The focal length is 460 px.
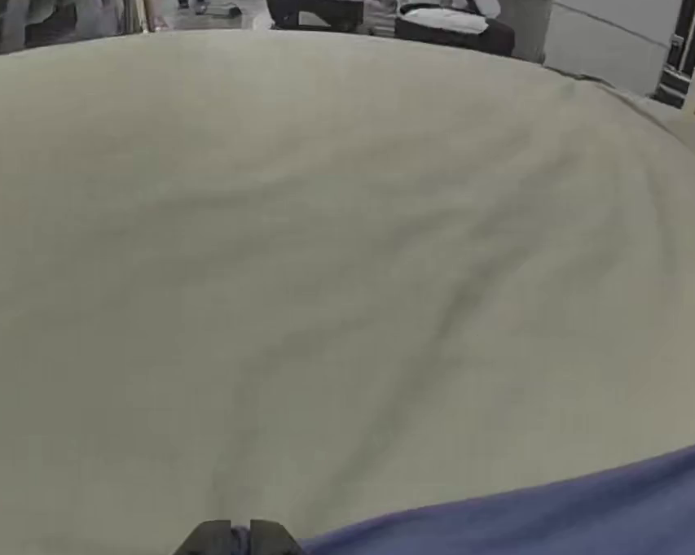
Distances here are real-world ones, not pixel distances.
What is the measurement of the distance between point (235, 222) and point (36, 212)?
12.1cm

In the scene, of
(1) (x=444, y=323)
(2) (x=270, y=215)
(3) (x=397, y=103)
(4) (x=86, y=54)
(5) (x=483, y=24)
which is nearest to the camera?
(1) (x=444, y=323)

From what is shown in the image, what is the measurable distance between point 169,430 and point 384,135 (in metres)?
0.29

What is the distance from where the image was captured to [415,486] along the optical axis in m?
0.14

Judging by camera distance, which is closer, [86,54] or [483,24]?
[86,54]

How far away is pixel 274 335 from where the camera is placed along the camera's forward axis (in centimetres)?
18.3

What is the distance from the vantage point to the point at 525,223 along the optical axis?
0.963 ft

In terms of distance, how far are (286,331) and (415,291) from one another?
0.07 metres

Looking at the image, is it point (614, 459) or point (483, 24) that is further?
point (483, 24)

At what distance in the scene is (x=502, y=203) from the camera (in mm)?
309

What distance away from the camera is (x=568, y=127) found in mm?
498

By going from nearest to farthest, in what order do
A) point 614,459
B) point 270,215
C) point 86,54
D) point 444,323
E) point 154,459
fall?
point 154,459 → point 614,459 → point 444,323 → point 270,215 → point 86,54

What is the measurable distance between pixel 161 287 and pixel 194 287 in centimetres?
1.5

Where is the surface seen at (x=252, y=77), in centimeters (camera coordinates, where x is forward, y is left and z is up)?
(45.9, 9.2, 21.4)

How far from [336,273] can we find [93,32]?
109.6cm

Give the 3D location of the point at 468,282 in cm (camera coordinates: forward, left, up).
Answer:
(23.3, -6.1, -0.2)

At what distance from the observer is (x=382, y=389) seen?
0.565 feet

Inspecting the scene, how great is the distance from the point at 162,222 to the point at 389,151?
18.2 cm

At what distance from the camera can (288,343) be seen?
0.596ft

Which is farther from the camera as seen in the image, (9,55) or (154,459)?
(9,55)

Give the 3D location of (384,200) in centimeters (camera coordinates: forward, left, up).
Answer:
(28.3, -2.3, 4.7)

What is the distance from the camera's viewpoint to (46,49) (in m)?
0.59

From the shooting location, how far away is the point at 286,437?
14.9cm
